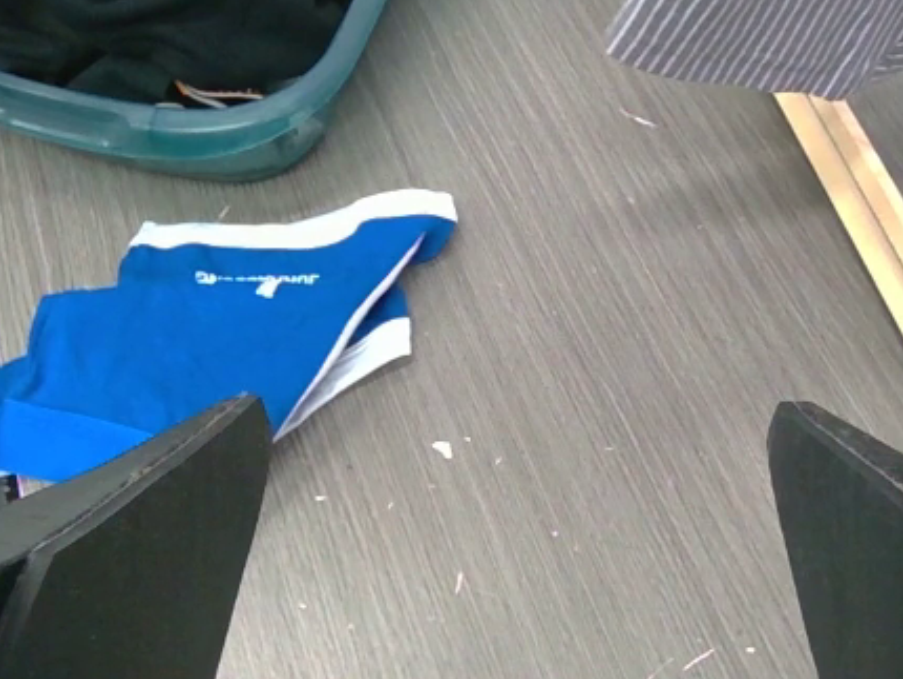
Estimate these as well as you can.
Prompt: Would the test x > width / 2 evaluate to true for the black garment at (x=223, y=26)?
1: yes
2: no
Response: 2: no

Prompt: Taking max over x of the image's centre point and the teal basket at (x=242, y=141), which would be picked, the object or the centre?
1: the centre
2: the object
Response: 1: the centre

